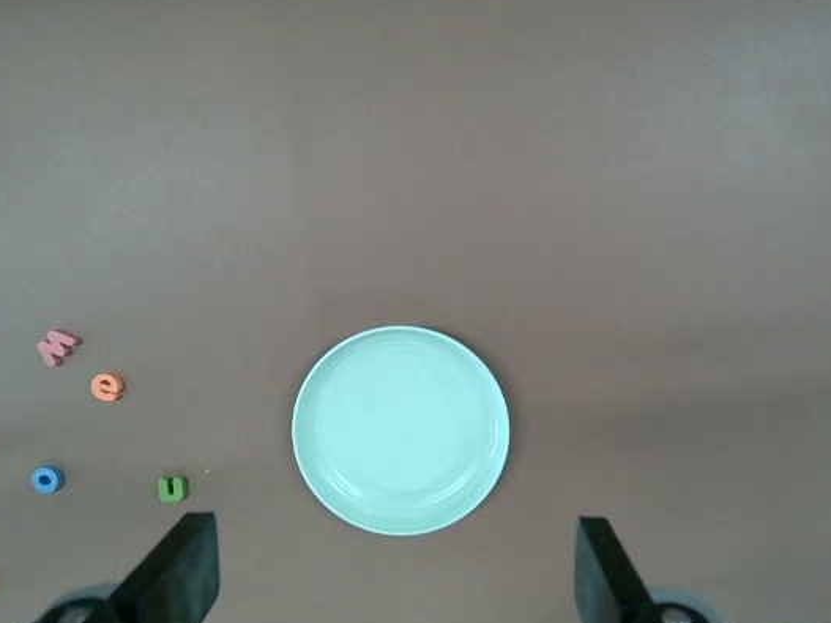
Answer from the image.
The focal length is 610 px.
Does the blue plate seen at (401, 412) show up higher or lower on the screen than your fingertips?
The blue plate seen at (401, 412) is higher in the shot.
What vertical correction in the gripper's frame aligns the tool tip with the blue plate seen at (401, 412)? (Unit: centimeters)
Go 8.5 cm down.
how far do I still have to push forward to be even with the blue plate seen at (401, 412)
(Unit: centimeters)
Approx. 40.2 cm.
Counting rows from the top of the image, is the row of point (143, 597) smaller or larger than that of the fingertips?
The row number is larger for point (143, 597).
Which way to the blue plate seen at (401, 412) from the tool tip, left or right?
My answer: left.
